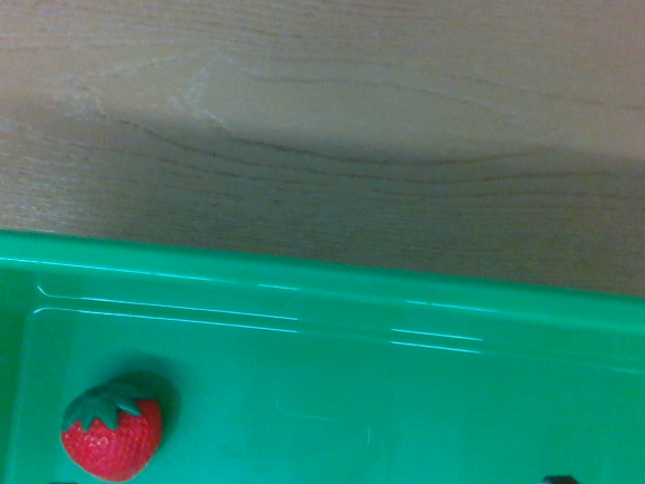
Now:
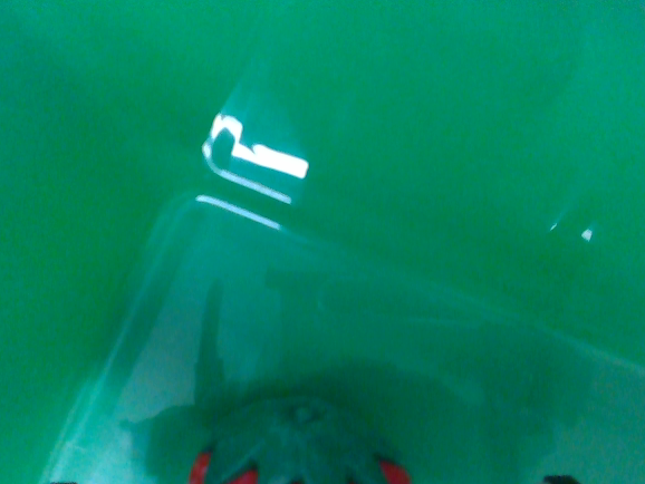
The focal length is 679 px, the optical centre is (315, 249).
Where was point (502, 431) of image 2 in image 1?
[206, 371]
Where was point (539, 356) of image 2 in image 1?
[214, 333]
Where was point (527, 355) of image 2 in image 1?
[208, 334]
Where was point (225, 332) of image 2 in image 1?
[71, 366]
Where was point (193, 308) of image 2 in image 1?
[53, 359]
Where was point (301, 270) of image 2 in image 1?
[98, 327]
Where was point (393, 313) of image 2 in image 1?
[145, 334]
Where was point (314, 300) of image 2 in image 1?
[107, 339]
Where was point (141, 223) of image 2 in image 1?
[15, 329]
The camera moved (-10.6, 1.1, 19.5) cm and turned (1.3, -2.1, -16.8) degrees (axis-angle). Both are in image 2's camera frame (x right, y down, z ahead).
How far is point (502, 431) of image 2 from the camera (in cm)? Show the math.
Match in image 1: (206, 371)
Lens distortion: small
With the camera's turn undone = (206, 371) rotated by (-1.3, 2.1, 16.8) degrees = (198, 353)
Disparity in x = 198 − 502 = -304 px
Pixels from centre = 198 − 315 = -117 px
Depth = (focal length × move right − pixels from centre × move ahead) ÷ disparity = (679 × (-10.6) − (-117) × 19.5) ÷ (-304) = (-7197.4 − (-2281.5)) ÷ (-304) = -4915.9 ÷ (-304) = 16.2 cm
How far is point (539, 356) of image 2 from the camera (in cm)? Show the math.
Match in image 1: (214, 333)
Lens distortion: small
With the camera's turn undone = (214, 333) rotated by (-1.3, 2.1, 16.8) degrees = (217, 319)
Disparity in x = 217 − 539 = -322 px
Pixels from centre = 217 − 315 = -98 px
Depth = (focal length × move right − pixels from centre × move ahead) ÷ disparity = (679 × (-10.6) − (-98) × 19.5) ÷ (-322) = (-7197.4 − (-1911)) ÷ (-322) = -5286.4 ÷ (-322) = 16.4 cm
